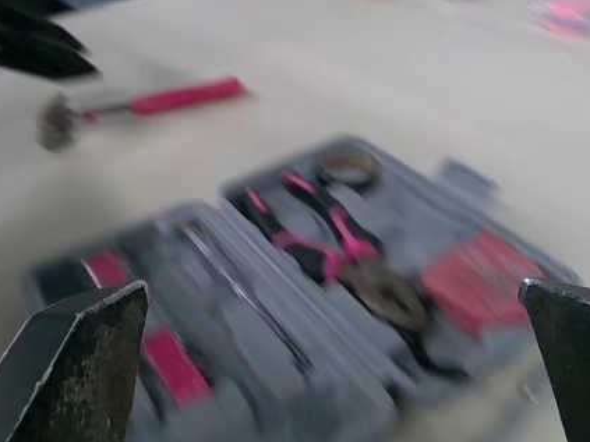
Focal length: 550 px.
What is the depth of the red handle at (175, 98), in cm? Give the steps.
Physical size ≈ 10.0 cm
Endpoints: (130, 108), (242, 84)
Size in the image = √((242 − 130)² + (108 − 84)²) = 115 px
Distance = focal length × physical size ÷ size in the image = 550 × 10.0 ÷ 115 = 47.8 cm
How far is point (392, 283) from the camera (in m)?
0.29
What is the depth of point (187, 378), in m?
0.25
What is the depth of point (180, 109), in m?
0.48
